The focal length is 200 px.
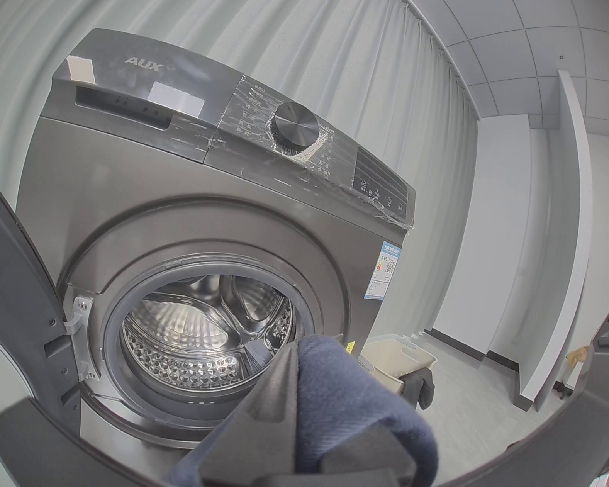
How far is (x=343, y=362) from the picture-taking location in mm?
71

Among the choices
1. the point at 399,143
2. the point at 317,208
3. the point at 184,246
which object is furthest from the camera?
the point at 399,143

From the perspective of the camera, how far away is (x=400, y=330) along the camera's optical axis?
163.1 cm

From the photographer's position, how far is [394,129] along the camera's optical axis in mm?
1063

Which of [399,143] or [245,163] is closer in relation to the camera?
[245,163]

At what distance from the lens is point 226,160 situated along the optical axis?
0.643 ft

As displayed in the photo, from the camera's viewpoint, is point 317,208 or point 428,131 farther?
point 428,131

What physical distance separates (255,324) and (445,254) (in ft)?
6.49

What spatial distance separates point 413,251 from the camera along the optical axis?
55.84 inches

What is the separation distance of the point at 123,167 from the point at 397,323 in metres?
1.88

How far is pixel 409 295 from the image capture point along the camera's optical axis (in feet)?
5.09

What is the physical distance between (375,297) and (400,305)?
1358mm

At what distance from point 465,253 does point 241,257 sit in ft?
8.56

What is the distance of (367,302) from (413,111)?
4.720ft

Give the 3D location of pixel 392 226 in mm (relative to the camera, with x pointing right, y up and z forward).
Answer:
(161, 31, 350)

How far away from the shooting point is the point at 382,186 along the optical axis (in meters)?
0.32

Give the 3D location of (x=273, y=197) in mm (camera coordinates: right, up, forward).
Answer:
(-37, 55, 232)

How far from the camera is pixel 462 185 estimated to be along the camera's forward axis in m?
1.79

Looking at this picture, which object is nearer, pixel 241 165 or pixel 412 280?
pixel 241 165

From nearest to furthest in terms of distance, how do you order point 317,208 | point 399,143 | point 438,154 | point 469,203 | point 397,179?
point 317,208, point 397,179, point 399,143, point 438,154, point 469,203

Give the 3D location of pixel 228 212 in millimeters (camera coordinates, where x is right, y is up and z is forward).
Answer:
(-88, 35, 220)

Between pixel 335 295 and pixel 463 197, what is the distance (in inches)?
92.89

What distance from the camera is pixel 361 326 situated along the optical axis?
0.38 metres
